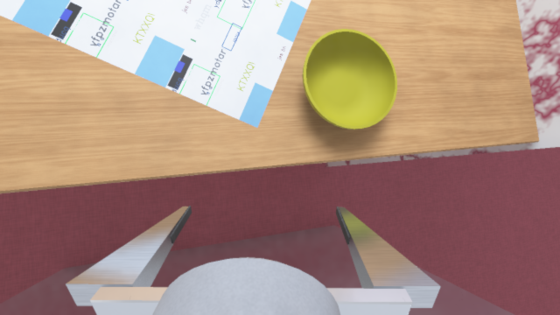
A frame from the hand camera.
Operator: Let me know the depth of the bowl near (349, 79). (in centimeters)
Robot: 27.9cm
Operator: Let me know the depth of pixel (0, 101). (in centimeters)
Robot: 20.7cm
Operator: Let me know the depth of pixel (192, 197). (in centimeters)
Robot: 99.4cm
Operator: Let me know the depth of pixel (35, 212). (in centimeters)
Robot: 87.4cm
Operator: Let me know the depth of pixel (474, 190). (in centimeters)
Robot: 131.0cm
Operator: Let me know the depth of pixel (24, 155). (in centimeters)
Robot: 20.8cm
